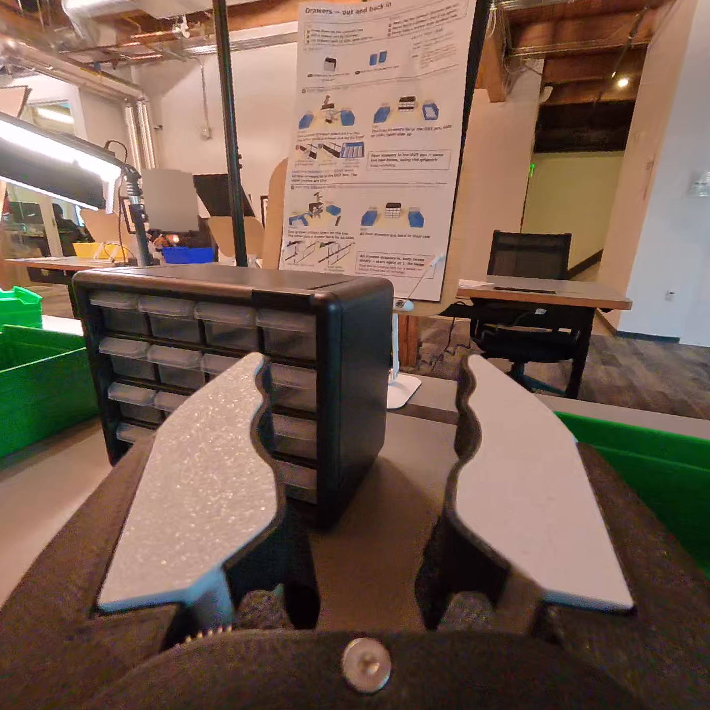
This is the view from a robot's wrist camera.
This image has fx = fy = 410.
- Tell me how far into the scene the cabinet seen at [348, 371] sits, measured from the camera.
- About 13.4in
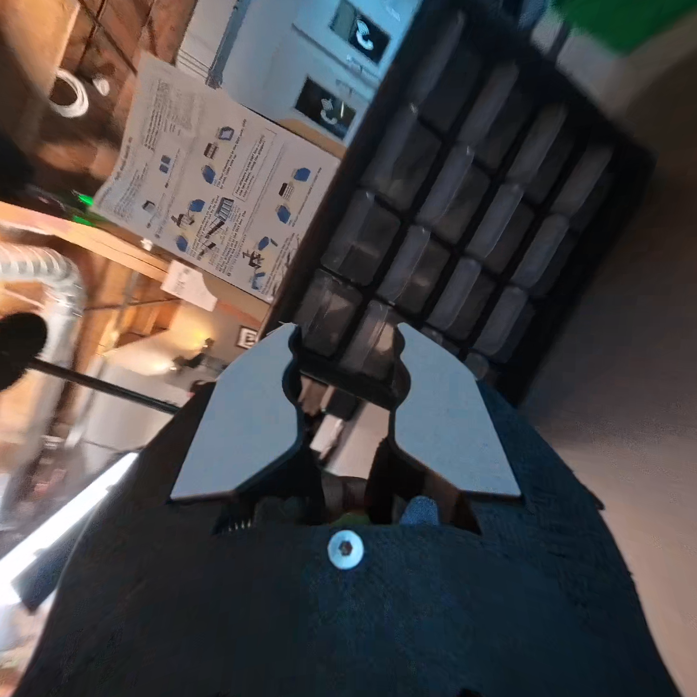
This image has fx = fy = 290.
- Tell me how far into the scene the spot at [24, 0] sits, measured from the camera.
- About 79.8in
